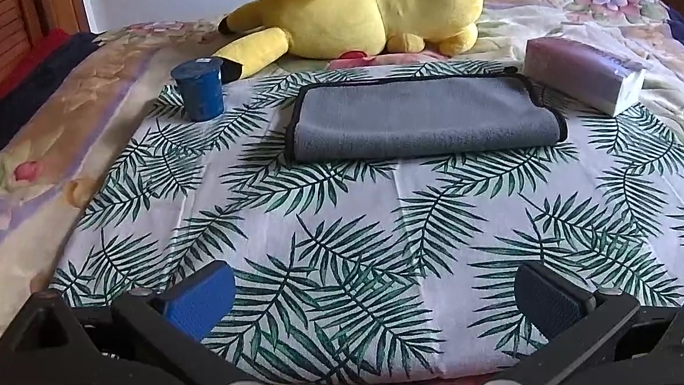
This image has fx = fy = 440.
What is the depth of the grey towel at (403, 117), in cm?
46.5
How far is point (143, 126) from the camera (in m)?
0.49
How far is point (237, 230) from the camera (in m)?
0.34
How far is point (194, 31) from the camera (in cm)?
85.8
